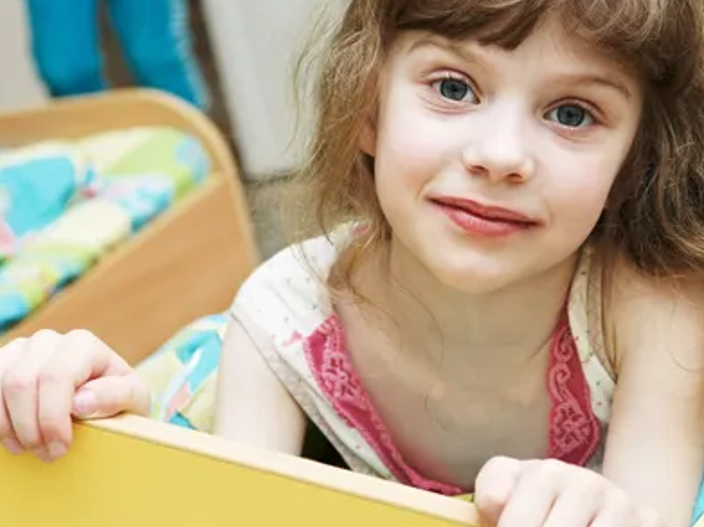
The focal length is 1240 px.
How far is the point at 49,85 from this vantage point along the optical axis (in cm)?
243

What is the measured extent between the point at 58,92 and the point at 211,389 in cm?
155

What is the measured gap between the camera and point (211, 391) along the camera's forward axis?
1.04 m

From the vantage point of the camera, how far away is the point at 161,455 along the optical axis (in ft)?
2.10

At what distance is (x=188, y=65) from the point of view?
242 centimetres

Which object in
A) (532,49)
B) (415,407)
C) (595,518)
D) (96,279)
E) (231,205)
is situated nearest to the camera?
(595,518)

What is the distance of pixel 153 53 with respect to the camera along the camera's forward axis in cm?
238

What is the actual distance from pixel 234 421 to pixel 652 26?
41 centimetres

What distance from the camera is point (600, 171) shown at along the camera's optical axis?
2.49ft

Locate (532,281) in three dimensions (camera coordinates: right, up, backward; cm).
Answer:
(13, -1, -88)

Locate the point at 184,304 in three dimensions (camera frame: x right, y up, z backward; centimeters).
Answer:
(-22, -5, -165)

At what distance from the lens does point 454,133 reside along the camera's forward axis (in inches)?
29.7

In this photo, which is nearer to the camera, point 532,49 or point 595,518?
point 595,518

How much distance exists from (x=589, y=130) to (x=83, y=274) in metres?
0.86

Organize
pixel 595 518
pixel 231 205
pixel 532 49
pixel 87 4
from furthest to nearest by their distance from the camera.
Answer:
pixel 87 4 → pixel 231 205 → pixel 532 49 → pixel 595 518

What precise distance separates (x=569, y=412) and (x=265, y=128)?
1.87 metres

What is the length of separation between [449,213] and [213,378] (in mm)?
369

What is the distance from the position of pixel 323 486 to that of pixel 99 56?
77.0 inches

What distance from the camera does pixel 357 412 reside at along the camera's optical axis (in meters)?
0.94

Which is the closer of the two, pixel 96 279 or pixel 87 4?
pixel 96 279

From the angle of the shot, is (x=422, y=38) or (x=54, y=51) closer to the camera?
(x=422, y=38)

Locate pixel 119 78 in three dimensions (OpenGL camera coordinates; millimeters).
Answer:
(-517, 413, -2765)

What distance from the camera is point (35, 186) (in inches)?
64.6
